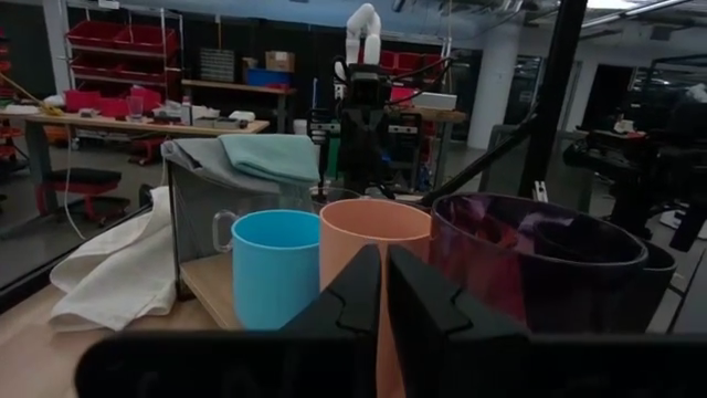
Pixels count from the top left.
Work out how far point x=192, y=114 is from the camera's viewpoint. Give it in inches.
96.0 inches.

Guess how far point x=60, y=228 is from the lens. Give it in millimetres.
2550 millimetres.

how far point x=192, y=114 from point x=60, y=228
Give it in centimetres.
129.1 centimetres.

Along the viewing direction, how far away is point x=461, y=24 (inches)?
210.8 inches.

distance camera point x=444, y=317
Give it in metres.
0.064 metres.

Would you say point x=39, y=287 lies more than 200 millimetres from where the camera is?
Yes.

